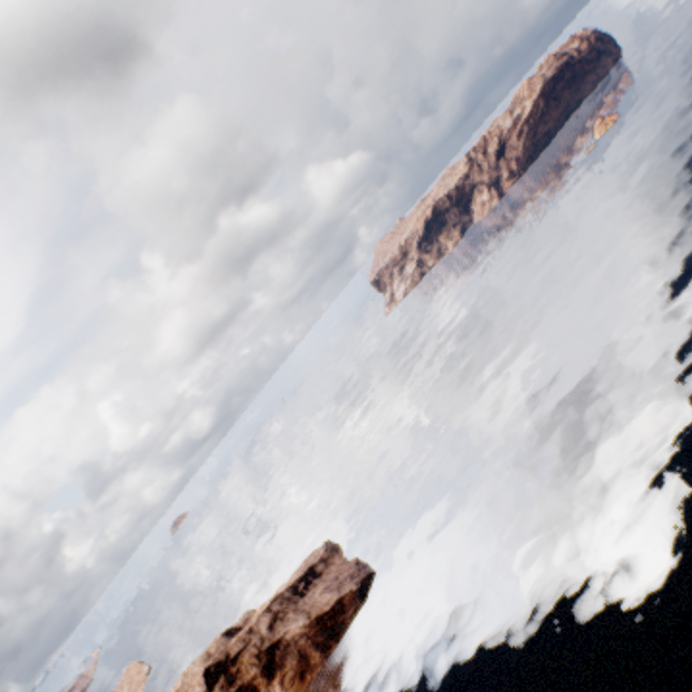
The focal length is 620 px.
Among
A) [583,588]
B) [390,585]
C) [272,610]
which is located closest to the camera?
[583,588]

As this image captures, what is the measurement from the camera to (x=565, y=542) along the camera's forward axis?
45.9 meters

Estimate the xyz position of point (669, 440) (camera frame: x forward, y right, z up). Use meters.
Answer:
(44.05, 24.98, -7.21)

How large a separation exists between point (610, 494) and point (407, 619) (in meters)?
25.2

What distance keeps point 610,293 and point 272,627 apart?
56829mm

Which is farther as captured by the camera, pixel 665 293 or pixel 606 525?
pixel 665 293

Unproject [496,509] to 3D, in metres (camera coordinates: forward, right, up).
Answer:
(58.88, 15.18, -16.52)

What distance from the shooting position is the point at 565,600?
41.2 meters

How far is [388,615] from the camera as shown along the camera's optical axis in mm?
62296

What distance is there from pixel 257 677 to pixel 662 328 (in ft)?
190

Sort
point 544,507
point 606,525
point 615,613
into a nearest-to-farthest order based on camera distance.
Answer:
point 615,613, point 606,525, point 544,507

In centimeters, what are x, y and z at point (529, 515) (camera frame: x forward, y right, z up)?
(5315, 1681, -1555)

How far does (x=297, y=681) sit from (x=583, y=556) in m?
40.3

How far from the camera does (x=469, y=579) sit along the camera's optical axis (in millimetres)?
54064

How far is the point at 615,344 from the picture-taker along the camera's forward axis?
62.1 m

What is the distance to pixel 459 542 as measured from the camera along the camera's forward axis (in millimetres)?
60446

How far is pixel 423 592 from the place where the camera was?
5955 centimetres

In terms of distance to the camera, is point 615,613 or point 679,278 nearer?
point 615,613

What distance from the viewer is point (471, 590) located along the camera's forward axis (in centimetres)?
5245

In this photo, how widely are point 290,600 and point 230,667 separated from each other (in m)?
10.8

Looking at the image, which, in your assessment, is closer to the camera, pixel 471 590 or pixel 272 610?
pixel 471 590

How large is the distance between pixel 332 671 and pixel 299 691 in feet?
18.4

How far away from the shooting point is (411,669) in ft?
169
